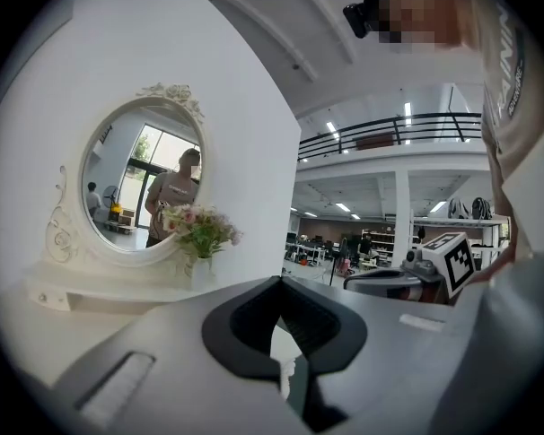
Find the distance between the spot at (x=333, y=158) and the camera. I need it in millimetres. 2670 millimetres
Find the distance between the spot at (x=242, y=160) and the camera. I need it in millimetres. 654 millimetres
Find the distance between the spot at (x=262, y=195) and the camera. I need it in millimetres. 783 millimetres
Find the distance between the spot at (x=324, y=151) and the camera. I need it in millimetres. 3044 millimetres
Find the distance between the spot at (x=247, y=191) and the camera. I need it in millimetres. 693 millimetres
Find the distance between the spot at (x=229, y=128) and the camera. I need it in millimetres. 573 millimetres
